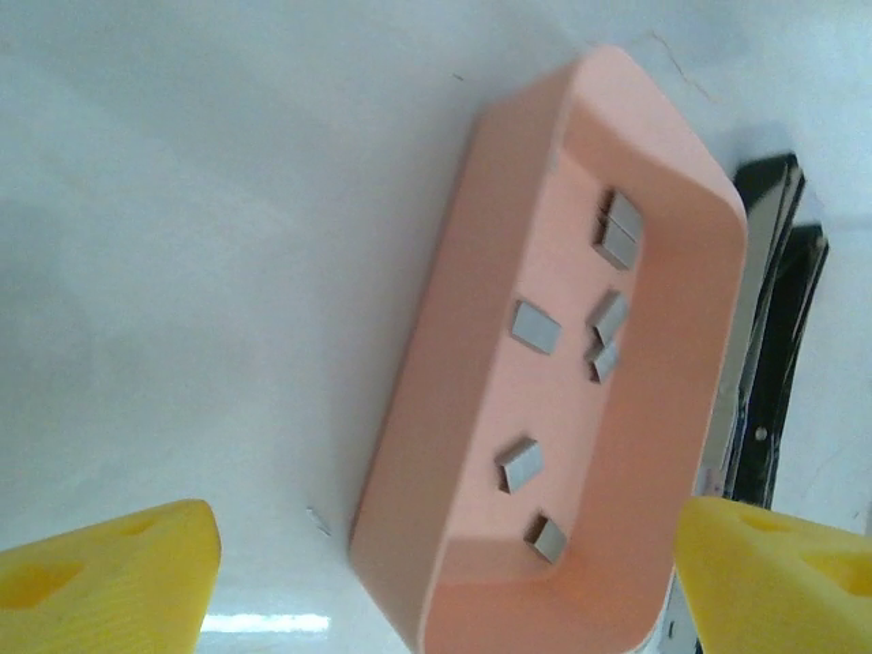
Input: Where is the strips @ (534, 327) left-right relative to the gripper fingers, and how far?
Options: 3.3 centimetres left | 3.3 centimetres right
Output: 3.3 centimetres right
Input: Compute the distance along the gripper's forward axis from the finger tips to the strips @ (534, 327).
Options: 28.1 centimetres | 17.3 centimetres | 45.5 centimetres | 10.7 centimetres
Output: 10.7 centimetres
